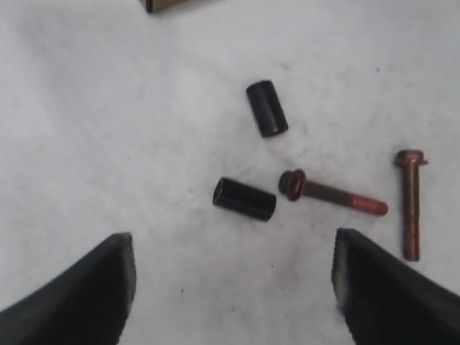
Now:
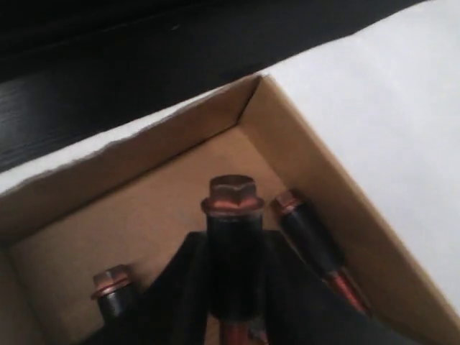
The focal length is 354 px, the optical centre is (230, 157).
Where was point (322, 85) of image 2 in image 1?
out of view
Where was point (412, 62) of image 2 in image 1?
out of view
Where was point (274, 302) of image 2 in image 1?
on the gripper
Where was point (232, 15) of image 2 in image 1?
out of view
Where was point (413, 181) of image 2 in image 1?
out of view
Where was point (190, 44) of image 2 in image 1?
out of view
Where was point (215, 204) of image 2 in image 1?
moved
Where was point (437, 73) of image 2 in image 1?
out of view
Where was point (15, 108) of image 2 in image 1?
out of view
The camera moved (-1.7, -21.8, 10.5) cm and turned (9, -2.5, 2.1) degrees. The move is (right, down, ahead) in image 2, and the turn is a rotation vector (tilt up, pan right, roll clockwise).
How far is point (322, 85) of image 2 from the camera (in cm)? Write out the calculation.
Match in image 1: out of view, so can't triangulate
Depth ~ 23.7 cm
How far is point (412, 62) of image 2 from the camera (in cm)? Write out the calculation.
Match in image 1: out of view, so can't triangulate
Depth ~ 26.4 cm
